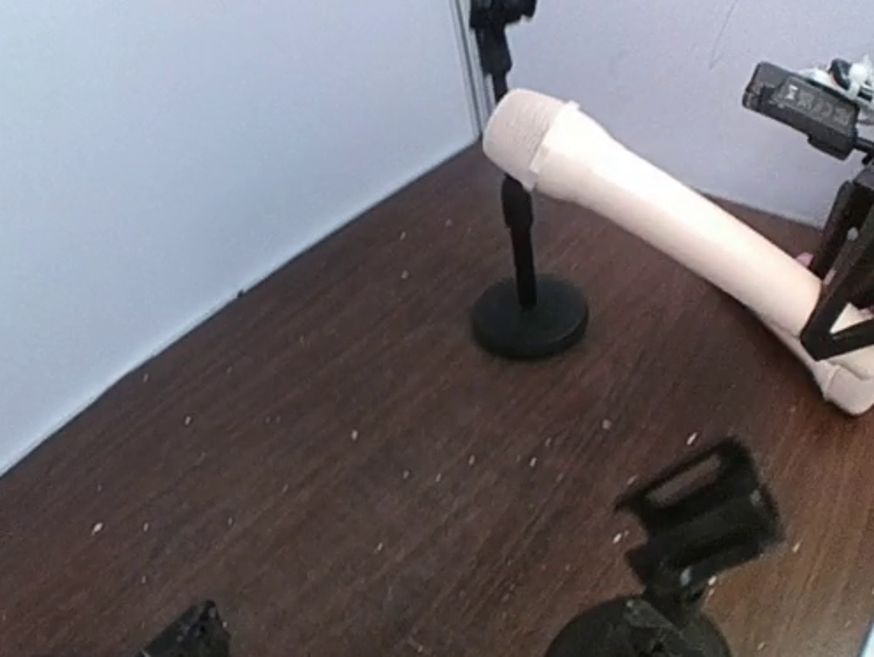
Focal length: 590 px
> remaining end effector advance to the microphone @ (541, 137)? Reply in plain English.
Looking down the gripper's axis, the fingertips are behind the microphone @ (541, 137) by 21.1 cm.
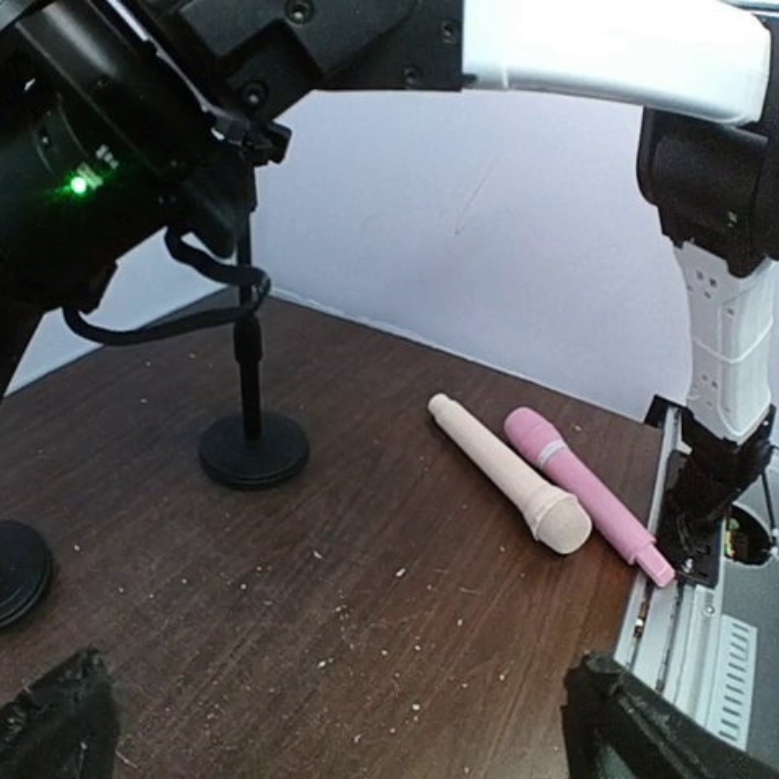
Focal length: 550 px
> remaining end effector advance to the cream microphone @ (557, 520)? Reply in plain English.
Looking down the gripper's axis, the fingertips are behind the cream microphone @ (557, 520) by 28.6 cm.
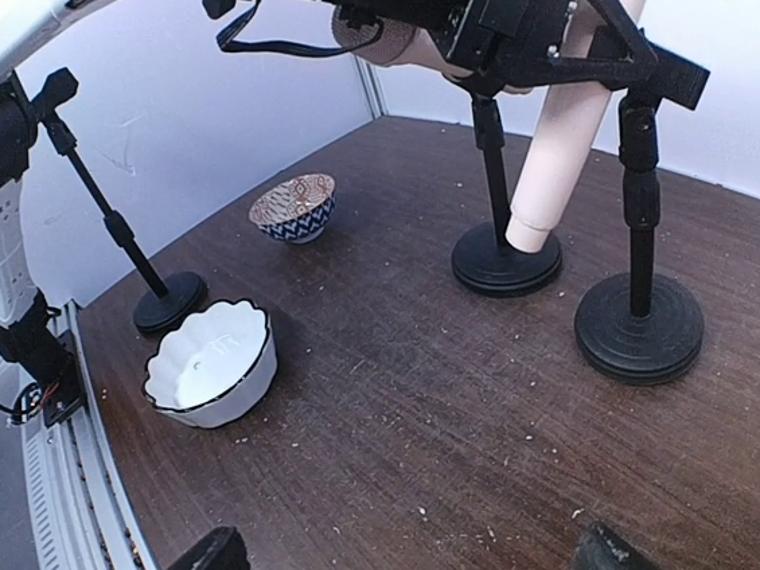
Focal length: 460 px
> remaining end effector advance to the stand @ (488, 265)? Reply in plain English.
Looking down the gripper's axis, the fingertips are behind the stand @ (488, 265) by 34.5 cm.
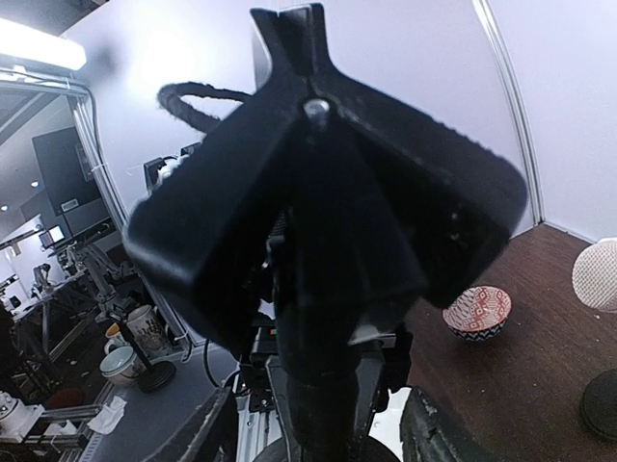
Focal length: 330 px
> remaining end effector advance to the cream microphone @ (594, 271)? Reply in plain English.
Looking down the gripper's axis, the fingertips are behind the cream microphone @ (594, 271) by 6.2 cm.
